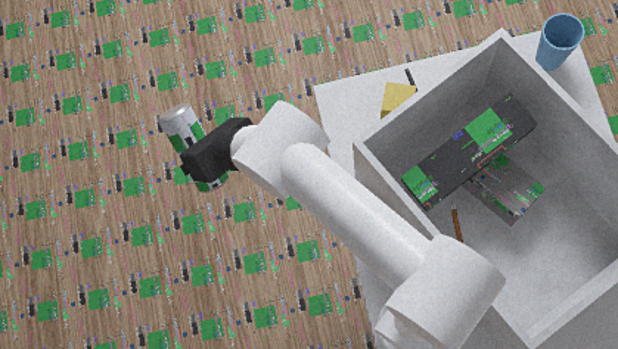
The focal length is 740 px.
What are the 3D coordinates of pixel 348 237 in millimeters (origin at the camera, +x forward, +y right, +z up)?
(814, 44, -70)

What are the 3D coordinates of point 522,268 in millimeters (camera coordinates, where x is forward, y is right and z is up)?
(1287, 368, -163)

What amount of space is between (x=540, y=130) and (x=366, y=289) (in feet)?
1.33

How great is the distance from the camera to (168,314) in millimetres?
2003

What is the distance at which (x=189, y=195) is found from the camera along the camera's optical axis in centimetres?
209.6

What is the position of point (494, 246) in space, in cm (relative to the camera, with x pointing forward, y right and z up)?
(130.2, 32.4, -12.7)

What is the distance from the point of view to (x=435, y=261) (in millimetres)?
747

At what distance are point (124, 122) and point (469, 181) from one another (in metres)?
1.23

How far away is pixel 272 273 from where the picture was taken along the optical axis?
201.3 cm

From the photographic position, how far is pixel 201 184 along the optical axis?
1.11 meters

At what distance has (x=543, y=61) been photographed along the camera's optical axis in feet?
4.45

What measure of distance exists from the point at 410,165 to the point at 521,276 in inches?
10.71

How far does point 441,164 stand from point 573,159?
0.743 ft

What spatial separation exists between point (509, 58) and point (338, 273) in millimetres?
949

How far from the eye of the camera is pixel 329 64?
7.135 ft

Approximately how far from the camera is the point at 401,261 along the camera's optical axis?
0.77 m

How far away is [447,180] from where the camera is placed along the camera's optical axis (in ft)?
3.96
